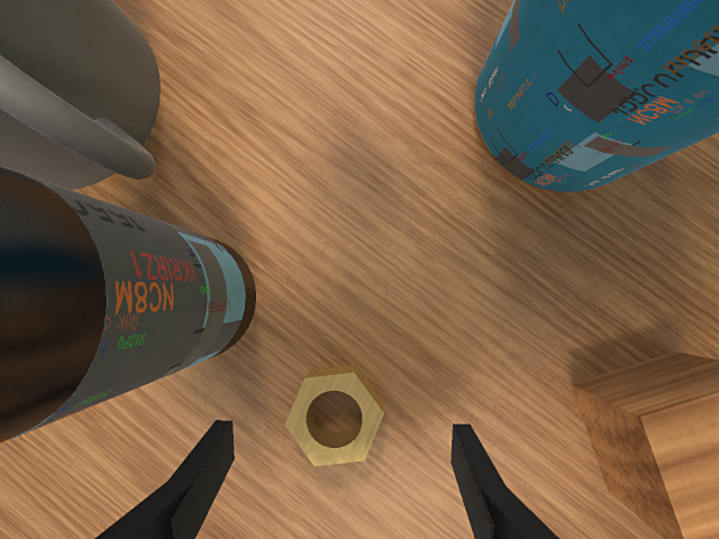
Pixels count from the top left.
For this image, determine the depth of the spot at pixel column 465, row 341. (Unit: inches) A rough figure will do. 7 in
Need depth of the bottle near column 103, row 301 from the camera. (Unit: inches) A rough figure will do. 3 in
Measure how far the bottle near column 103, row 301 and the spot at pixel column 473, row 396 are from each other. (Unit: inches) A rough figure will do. 5 in
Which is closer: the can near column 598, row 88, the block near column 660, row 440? The can
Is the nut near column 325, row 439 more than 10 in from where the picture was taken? No
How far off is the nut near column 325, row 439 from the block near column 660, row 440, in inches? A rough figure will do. 4 in
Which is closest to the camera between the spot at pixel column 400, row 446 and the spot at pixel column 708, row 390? The spot at pixel column 708, row 390
